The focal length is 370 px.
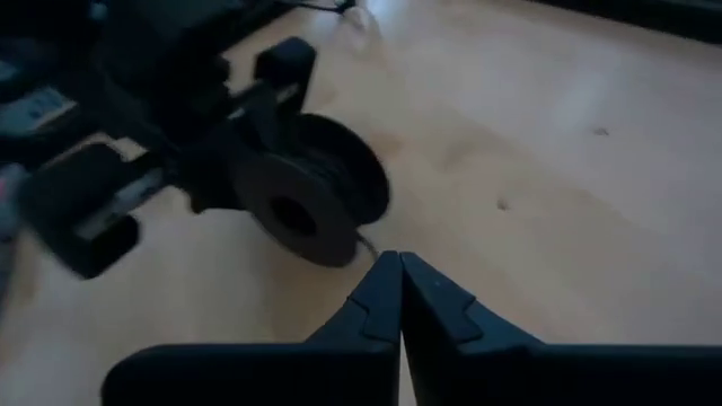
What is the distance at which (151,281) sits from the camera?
25.6 centimetres

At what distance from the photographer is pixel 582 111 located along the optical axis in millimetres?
218

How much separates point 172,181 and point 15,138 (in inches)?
15.84

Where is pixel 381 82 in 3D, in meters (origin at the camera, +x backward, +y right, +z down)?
(-0.309, 0.015, -0.103)

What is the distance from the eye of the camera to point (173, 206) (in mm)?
301

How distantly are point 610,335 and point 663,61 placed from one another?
0.587 feet

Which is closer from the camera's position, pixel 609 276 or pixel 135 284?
pixel 609 276

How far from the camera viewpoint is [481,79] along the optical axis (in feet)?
0.878

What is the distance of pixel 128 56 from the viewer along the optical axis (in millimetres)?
168

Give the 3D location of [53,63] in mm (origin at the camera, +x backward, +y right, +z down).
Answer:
(-189, -162, -73)

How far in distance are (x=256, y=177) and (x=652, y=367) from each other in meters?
0.158

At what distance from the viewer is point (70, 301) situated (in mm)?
273

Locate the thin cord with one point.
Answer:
(367, 244)

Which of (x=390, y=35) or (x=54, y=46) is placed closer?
(x=54, y=46)

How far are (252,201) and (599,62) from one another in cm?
23.5

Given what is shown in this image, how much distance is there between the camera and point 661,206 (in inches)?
6.57

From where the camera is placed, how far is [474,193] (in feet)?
0.682

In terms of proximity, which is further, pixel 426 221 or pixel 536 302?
pixel 426 221
